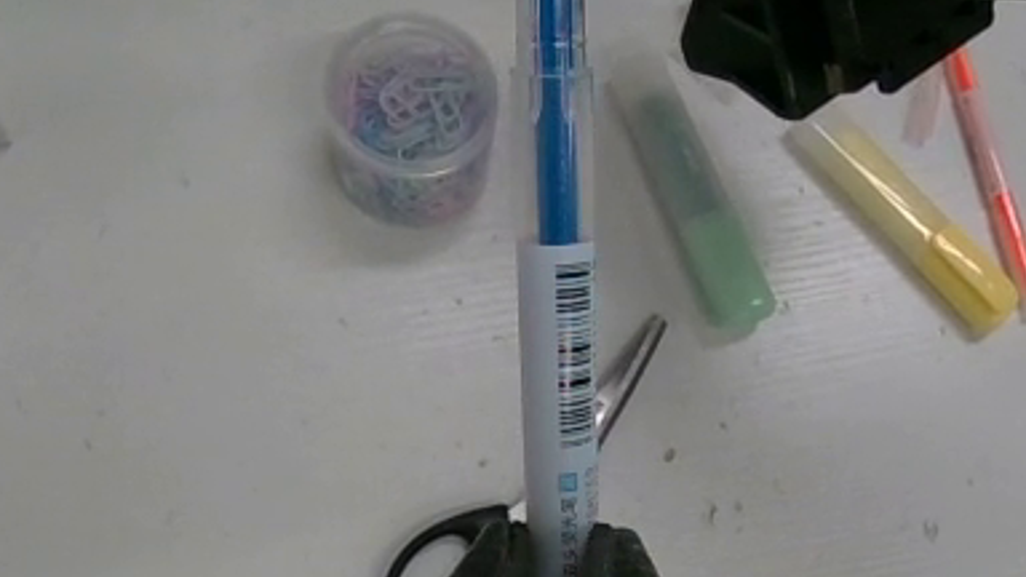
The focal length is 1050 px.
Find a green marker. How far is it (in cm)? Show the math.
Position in the image: (720, 257)
Opposite edges: (632, 56), (750, 328)
Span in the image = √((750 − 632)² + (328 − 56)²) = 296 px
Physical span ≈ 12.4 cm
Depth = focal length × physical span ÷ span in the image = 1050 × 12.4 ÷ 296 = 44.0 cm
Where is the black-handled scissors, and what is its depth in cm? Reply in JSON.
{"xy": [618, 383], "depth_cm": 40.0}
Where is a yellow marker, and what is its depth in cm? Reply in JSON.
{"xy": [845, 156], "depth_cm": 42.8}
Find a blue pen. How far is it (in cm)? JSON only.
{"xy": [554, 76], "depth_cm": 11.9}
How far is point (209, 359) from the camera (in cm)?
37.6
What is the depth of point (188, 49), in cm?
39.8
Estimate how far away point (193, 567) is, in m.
0.36
